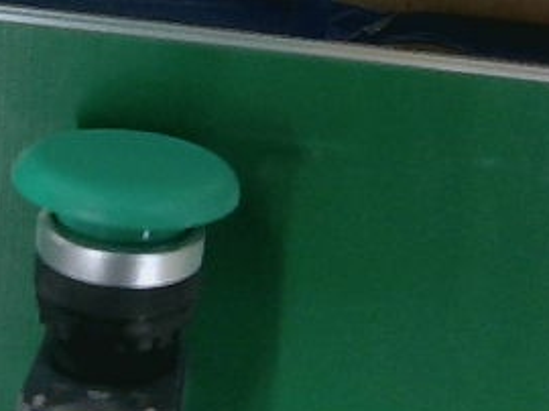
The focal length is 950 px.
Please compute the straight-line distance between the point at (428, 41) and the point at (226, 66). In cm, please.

8.8

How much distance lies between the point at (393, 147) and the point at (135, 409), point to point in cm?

6.7

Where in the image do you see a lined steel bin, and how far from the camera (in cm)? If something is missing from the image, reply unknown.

unknown

